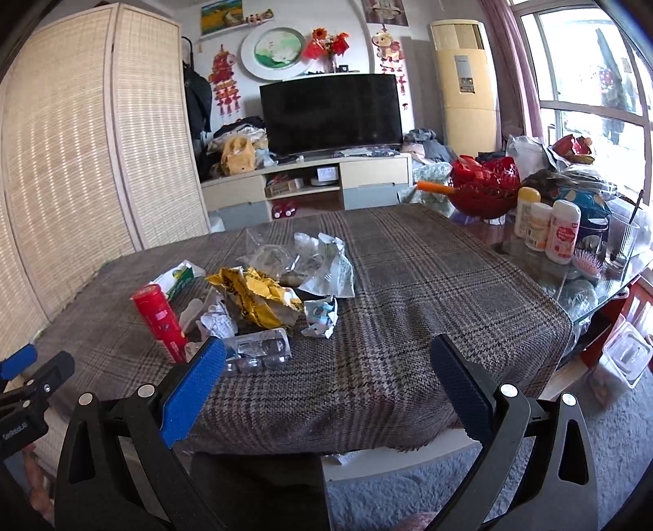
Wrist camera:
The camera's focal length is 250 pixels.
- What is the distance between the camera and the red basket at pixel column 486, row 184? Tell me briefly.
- The red basket at pixel column 486, row 184 sits about 0.439 metres away.
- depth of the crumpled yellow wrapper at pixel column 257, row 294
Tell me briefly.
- 0.234 metres.
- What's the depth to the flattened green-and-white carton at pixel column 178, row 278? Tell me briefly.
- Approximately 0.359 metres.
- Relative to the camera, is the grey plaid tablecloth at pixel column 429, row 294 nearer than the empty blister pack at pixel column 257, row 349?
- no
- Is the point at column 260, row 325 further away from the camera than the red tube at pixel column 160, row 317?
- yes
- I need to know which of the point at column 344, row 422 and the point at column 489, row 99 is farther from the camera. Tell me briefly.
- The point at column 489, row 99 is further.
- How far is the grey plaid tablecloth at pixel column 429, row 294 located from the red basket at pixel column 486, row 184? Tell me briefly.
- That's roughly 0.341 metres.
